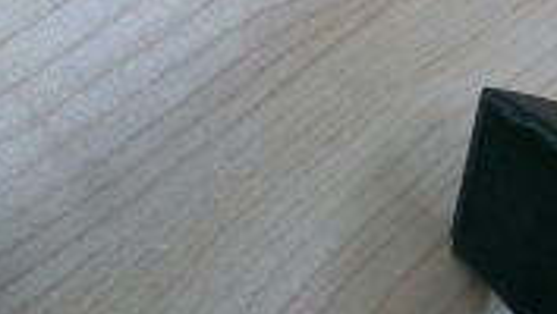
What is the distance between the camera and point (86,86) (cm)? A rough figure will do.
10
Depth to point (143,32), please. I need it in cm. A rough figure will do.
11
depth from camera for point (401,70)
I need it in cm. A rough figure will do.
12
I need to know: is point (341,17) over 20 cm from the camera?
No.
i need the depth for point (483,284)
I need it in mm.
106
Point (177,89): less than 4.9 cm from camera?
No.
